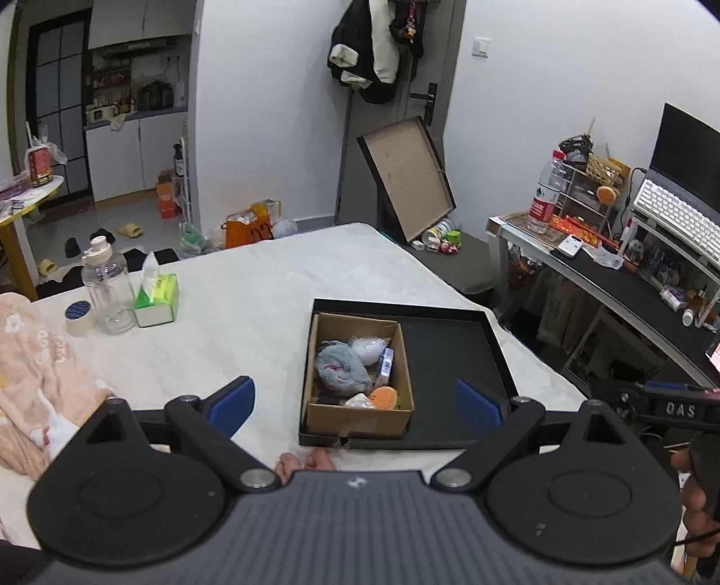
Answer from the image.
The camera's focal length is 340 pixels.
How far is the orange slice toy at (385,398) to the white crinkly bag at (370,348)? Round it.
~10 centimeters
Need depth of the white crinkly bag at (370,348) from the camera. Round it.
~58 centimeters
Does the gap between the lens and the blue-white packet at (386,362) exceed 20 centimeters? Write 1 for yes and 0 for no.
1
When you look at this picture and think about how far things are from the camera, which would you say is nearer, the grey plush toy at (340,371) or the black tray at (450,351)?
The grey plush toy
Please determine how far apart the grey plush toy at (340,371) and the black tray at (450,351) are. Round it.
~28 centimeters
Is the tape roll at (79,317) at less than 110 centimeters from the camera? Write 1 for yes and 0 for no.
1
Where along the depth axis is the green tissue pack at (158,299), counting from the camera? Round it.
~65 centimeters
